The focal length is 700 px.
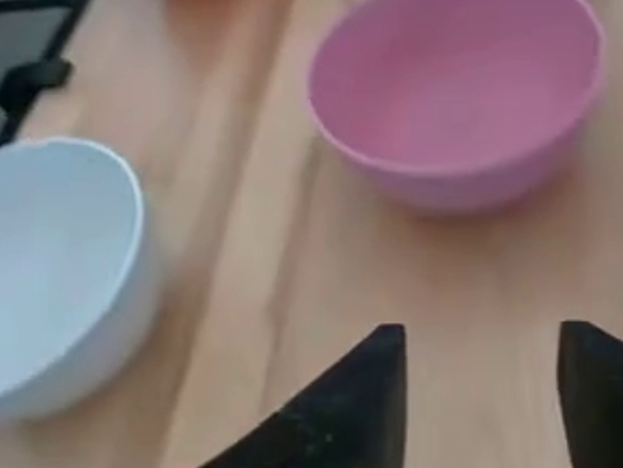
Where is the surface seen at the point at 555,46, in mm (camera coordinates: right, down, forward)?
(130, -100, 354)

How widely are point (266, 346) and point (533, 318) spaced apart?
13.4 cm

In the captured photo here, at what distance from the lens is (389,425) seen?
79mm

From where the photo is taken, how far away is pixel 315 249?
1.260ft

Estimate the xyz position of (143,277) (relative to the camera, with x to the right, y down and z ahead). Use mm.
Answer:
(-75, 20, 333)

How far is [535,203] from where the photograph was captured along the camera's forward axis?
355mm

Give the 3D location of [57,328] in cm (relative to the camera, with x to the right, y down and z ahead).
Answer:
(-13.4, 5.1, 39.4)

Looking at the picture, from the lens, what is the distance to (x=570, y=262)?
330 mm

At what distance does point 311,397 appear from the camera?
7.8 centimetres

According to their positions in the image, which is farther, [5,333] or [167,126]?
[167,126]

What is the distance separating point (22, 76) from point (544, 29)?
390 mm

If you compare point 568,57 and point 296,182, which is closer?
point 568,57

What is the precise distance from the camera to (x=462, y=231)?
0.360 metres

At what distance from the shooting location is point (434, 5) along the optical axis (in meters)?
0.385

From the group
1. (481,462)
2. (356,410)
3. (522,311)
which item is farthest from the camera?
(522,311)

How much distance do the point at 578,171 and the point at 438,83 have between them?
0.327ft

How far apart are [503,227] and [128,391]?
0.688 feet

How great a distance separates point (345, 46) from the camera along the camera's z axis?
38.0cm

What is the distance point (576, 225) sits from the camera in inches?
13.38

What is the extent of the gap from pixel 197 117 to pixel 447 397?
264 millimetres

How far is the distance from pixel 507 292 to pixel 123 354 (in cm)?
18.5

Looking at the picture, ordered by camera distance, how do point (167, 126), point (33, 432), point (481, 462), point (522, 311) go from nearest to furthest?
point (481, 462), point (522, 311), point (33, 432), point (167, 126)
